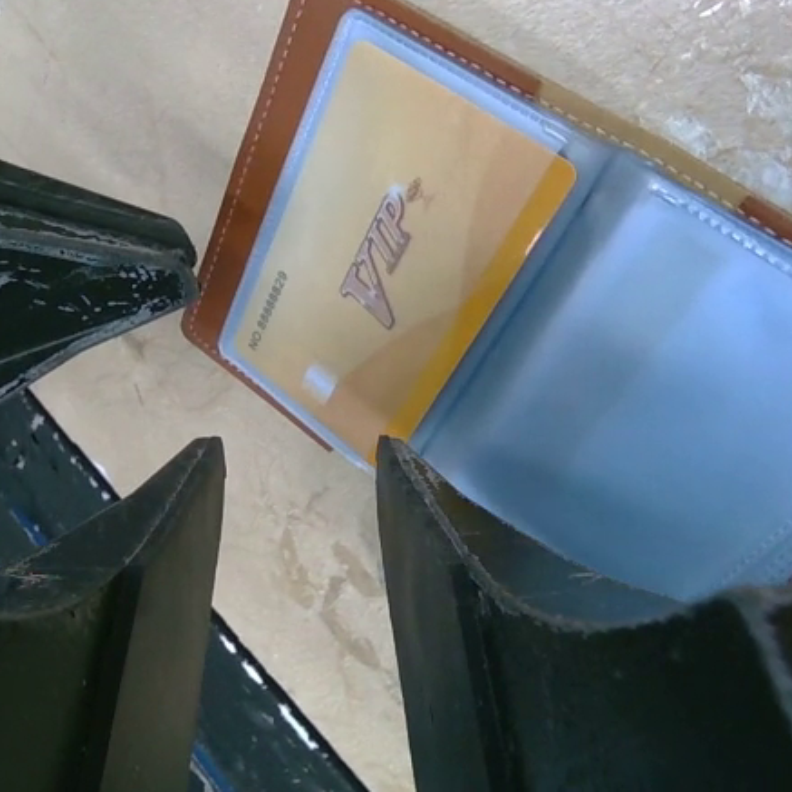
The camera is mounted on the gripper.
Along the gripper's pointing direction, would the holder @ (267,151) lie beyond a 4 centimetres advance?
yes
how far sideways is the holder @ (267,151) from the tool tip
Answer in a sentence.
In the left-right direction, the holder @ (267,151) is displaced from the claw by 0.7 centimetres to the left.
